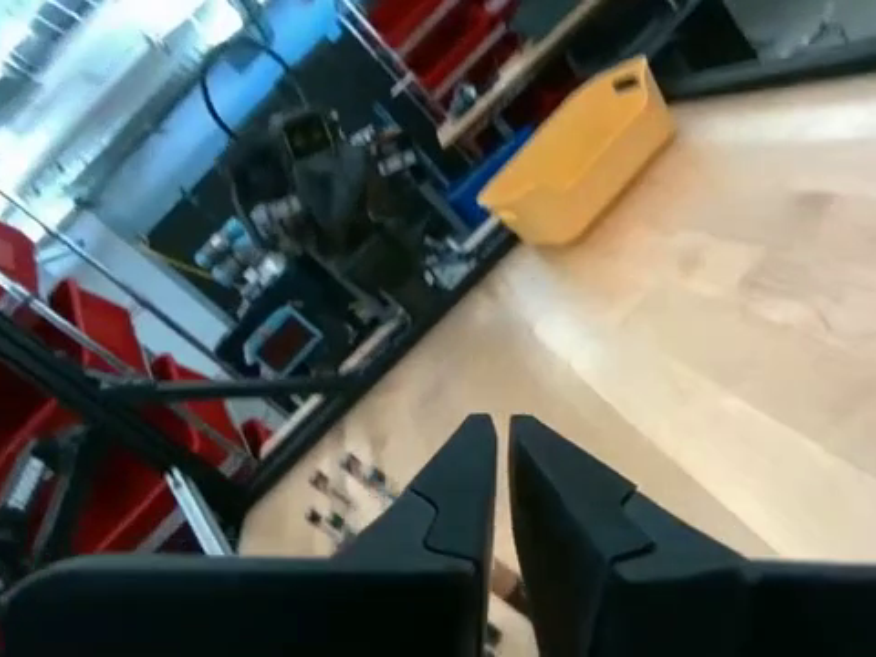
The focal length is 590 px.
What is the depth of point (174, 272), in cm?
427.9
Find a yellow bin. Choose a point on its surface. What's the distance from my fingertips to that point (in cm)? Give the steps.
Where the fingertips would meet: pixel (504, 434), depth: about 10.9 cm
Yellow bin: pixel (572, 146), depth: about 69.8 cm
Forward = object depth - fingertip depth = 69.8 - 10.9 = 58.9 cm
Right of the fingertips: about 13.8 cm
Down from the fingertips: about -23.9 cm
Total distance = sqrt(forward^2 + right^2 + down^2) = sqrt(58.9^2 + 13.8^2 + (-23.9)^2) = 65.0 cm
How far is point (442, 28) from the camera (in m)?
3.37
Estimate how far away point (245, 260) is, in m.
2.91
